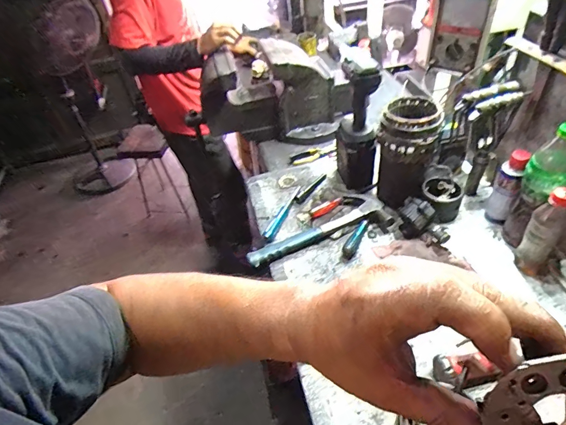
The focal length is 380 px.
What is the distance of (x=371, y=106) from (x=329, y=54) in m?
0.457

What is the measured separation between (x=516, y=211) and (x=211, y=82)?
0.801 m

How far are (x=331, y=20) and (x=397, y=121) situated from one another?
123.1 centimetres

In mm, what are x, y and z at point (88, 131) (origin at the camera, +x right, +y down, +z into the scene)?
(-1167, -484, 2269)

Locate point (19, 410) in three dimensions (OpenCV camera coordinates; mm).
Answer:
(-167, 126, 241)

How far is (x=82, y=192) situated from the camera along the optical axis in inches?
92.03

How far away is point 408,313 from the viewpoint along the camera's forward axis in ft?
0.589

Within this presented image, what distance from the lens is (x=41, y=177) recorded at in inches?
91.29

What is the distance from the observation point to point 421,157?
0.816m

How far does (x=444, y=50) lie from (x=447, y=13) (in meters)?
0.074

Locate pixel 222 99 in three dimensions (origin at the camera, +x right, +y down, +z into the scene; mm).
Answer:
(-177, -330, 1104)

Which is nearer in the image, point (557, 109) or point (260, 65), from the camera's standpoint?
point (557, 109)

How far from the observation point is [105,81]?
2.016 meters

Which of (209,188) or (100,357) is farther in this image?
(209,188)

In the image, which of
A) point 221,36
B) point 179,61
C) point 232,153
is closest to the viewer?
point 221,36

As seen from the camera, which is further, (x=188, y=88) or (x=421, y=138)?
(x=188, y=88)

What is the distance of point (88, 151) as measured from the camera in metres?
2.272

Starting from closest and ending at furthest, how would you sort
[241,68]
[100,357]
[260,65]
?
[100,357] → [260,65] → [241,68]

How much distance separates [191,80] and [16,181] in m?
1.687

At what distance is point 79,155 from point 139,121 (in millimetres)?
479

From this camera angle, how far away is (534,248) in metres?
0.712

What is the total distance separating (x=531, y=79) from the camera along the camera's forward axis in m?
0.739

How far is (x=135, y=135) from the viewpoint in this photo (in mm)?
1755
